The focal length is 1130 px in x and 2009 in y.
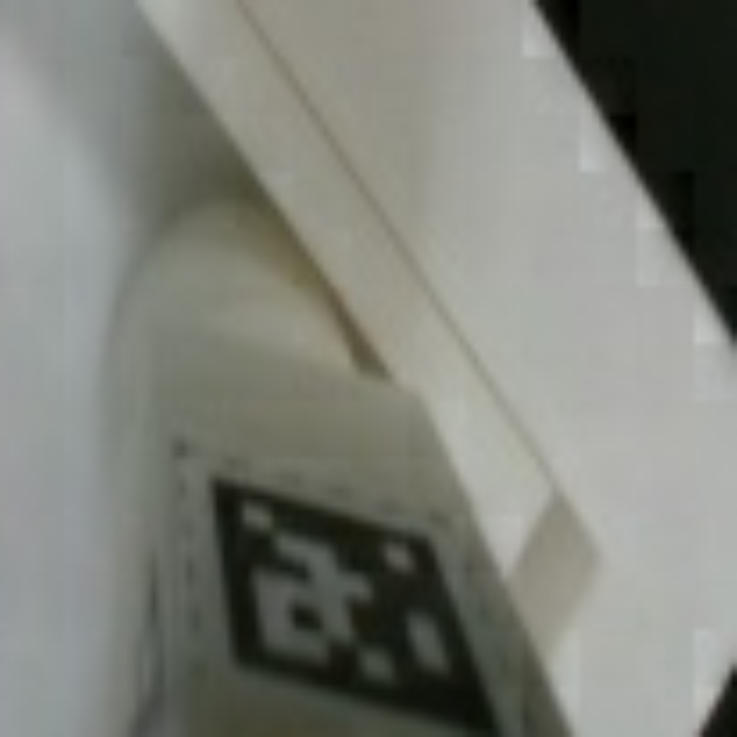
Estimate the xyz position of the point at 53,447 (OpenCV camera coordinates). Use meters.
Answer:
(-0.042, 0.006, 0.148)

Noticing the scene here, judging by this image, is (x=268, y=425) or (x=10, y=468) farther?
(x=10, y=468)

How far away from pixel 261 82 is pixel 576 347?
0.041 m

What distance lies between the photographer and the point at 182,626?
0.082 metres

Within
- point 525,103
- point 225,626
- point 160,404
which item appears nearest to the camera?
point 225,626

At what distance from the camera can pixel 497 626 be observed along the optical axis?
8.0 cm

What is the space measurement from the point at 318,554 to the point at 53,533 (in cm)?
7.0

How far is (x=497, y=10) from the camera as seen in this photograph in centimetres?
12.5

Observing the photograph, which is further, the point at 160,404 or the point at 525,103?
the point at 525,103

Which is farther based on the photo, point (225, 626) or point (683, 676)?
point (683, 676)

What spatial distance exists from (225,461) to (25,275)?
5.3cm

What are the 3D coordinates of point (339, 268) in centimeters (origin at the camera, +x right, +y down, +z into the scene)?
(-0.3, -0.6, 12.6)

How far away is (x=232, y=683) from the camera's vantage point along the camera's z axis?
7.8cm

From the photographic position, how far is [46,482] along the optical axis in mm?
149

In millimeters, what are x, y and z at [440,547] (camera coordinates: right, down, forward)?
(5, 8, 87)

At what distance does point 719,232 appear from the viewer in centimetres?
16.9

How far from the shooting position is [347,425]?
10.3 centimetres

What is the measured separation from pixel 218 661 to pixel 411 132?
0.179ft

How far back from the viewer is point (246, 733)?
7.5 cm

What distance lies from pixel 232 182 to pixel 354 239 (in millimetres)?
28

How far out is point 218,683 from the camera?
0.255 feet

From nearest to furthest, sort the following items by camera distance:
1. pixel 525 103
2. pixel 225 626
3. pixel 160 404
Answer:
pixel 225 626
pixel 160 404
pixel 525 103

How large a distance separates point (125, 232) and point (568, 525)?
5.9 cm
